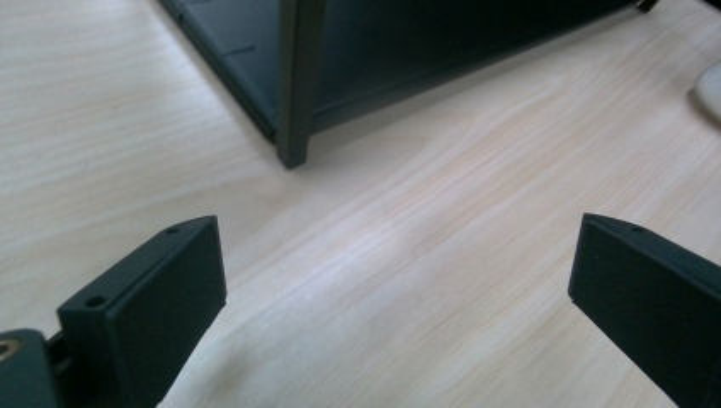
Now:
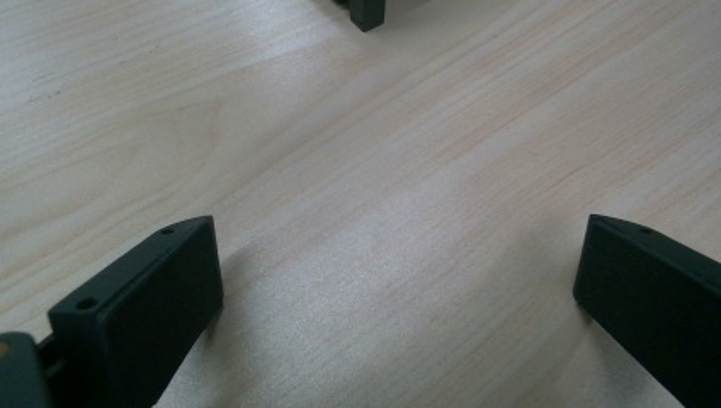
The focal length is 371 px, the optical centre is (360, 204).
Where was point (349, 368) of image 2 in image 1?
out of view
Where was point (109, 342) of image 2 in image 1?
on the gripper
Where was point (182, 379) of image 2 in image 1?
out of view
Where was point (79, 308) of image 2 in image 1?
on the gripper
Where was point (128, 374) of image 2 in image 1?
on the gripper
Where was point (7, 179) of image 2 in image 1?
out of view
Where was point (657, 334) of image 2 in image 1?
on the gripper
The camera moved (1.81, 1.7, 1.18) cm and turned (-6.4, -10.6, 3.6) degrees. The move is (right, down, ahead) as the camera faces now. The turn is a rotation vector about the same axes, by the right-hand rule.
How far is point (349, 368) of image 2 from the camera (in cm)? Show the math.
In image 1: out of view, so can't triangulate
Depth by eye ≈ 11.7 cm
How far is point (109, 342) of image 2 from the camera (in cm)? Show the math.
In image 1: it moves with the camera, so can't triangulate
Depth by eye ≈ 5.7 cm
